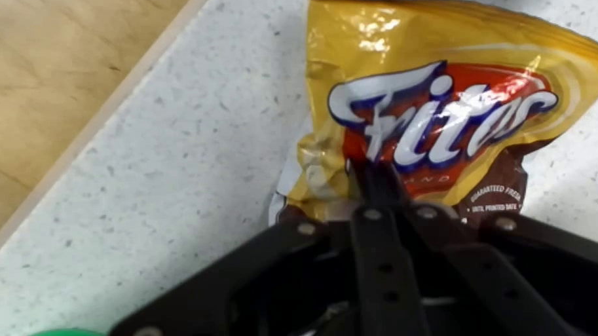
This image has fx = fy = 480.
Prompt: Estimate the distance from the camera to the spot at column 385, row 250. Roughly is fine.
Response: 11 centimeters

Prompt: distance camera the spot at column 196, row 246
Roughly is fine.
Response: 19 centimeters

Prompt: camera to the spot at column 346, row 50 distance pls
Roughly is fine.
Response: 14 centimeters

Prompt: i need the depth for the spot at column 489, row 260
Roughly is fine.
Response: 10 centimeters

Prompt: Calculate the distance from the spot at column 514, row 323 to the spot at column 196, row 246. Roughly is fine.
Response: 14 centimeters

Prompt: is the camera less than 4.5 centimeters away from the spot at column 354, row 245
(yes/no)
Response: no

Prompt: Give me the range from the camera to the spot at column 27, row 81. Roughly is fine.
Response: 30 centimeters

